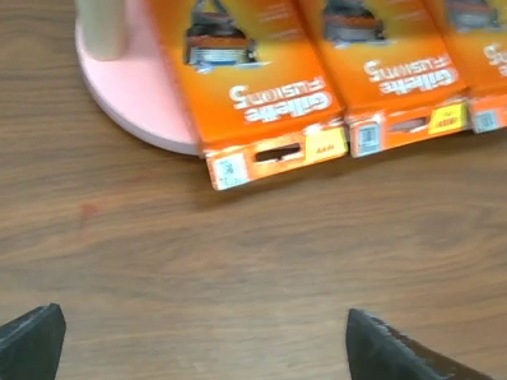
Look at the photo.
the box near (370, 26) left/right of gripper:
Right.
